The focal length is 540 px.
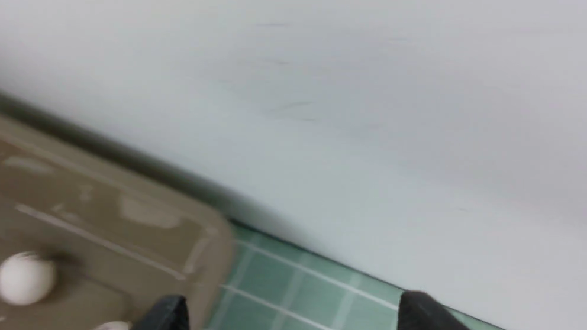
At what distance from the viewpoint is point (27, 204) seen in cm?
43.6

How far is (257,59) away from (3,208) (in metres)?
0.289

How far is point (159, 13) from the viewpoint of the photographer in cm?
26.7

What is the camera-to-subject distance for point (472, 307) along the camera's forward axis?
16.86 inches

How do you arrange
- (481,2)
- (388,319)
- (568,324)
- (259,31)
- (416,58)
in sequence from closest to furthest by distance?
(481,2)
(416,58)
(259,31)
(568,324)
(388,319)

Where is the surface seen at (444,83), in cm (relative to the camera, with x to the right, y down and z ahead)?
(6.2, -3.3, 22.5)

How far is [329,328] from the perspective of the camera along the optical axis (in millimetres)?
434

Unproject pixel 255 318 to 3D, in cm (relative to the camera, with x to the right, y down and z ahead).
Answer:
(-3.1, 12.5, 42.9)

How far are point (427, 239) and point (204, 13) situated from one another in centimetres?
20.5

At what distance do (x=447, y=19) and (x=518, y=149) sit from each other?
0.262 ft

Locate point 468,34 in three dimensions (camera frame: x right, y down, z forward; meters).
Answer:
(0.062, -0.046, 0.195)

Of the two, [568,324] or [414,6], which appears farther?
[568,324]

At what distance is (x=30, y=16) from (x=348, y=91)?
0.195 m

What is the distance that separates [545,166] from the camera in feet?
0.802

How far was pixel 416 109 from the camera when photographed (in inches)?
9.79

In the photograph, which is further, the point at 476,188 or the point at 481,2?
the point at 476,188

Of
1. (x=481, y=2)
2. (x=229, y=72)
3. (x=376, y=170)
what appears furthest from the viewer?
(x=376, y=170)

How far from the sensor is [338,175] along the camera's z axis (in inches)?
12.99

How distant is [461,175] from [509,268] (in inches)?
4.13

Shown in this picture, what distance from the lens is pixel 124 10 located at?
276 mm

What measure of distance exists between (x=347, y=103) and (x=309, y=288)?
223 millimetres

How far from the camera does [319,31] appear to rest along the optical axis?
23.0 cm
